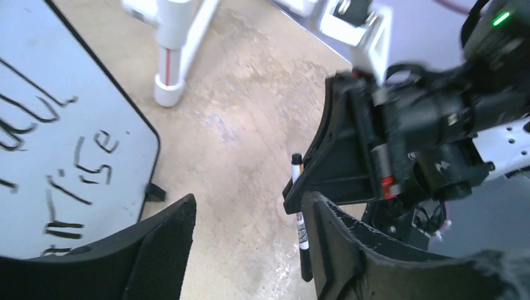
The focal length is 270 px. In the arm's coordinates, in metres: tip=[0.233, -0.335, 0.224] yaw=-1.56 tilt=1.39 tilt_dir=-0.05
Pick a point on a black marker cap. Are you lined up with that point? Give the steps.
Black marker cap: at (297, 156)
Spot straight below the gripper: (203, 257)
Gap right in the image ≈ 0.054 m
Gap up in the image ≈ 0.063 m
Image right, in the arm's axes = (cos(yaw), sin(yaw)) = (cos(-1.56), sin(-1.56)) = (0.011, -1.000)
Image up, in the arm's axes = (-sin(yaw), cos(yaw)) = (1.000, 0.011)
Move = gap right × image right + gap up × image up = 0.054 × (0.011, -1.000) + 0.063 × (1.000, 0.011) = (0.064, -0.053) m
Goal = tip + move = (0.233, -0.335) + (0.064, -0.053) = (0.297, -0.388) m
Length of the move = √(0.064² + (-0.053)²) = 0.083 m
Lined up (within 0.02 m)? 0.083 ≥ 0.02, so no
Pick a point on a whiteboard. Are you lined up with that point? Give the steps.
Whiteboard: at (80, 142)
Spot straight below the gripper: (203, 257)
Gap right in the image ≈ -0.122 m
Gap up in the image ≈ 0.061 m
Image right, in the arm's axes = (cos(yaw), sin(yaw)) = (cos(-1.56), sin(-1.56)) = (0.011, -1.000)
Image up, in the arm's axes = (-sin(yaw), cos(yaw)) = (1.000, 0.011)
Move = gap right × image right + gap up × image up = -0.122 × (0.011, -1.000) + 0.061 × (1.000, 0.011) = (0.060, 0.123) m
Goal = tip + move = (0.233, -0.335) + (0.060, 0.123) = (0.293, -0.212) m
Length of the move = √(0.060² + 0.123²) = 0.137 m
Lined up (within 0.02 m)? 0.137 ≥ 0.02, so no
